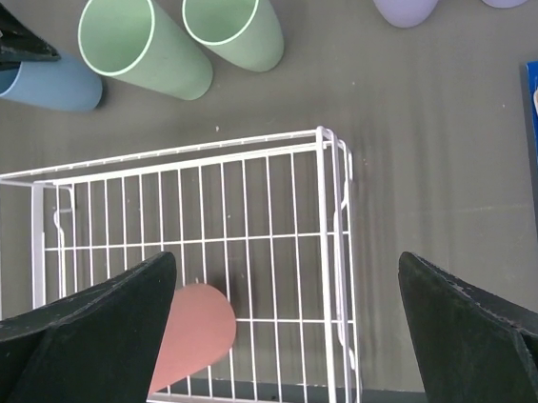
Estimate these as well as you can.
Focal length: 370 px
measured fingertip distance to the light blue cup at pixel [62, 86] ... 16.3 inches.
required lateral move for the green cup at pixel [129, 41] ... Left.
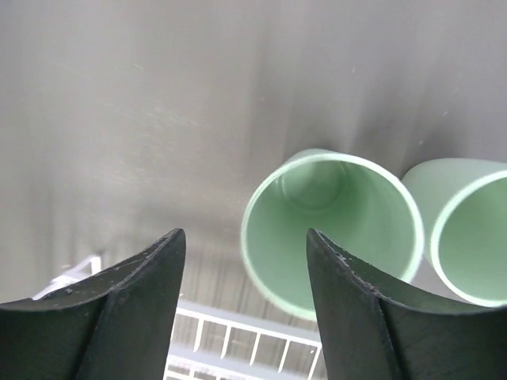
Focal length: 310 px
measured fingertip distance to the green cup at pixel [338, 194] ... 5.7 inches.
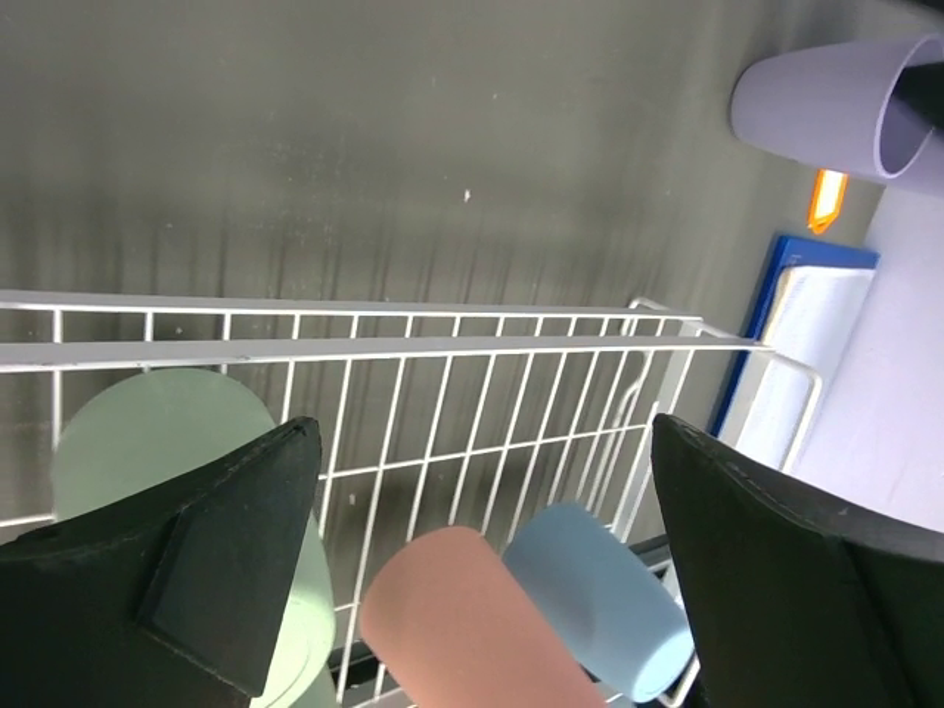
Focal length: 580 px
measured fingertip distance to the light green cup at pixel [162, 424] ... 4.5 inches.
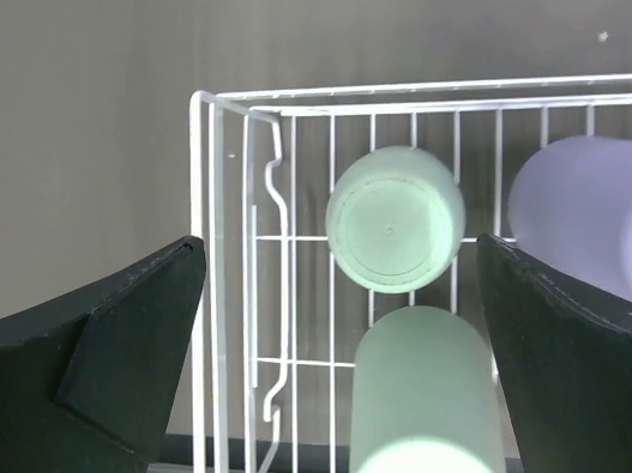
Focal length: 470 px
measured fingertip distance to the light green cup at pixel [396, 206] ... 2.0 inches.
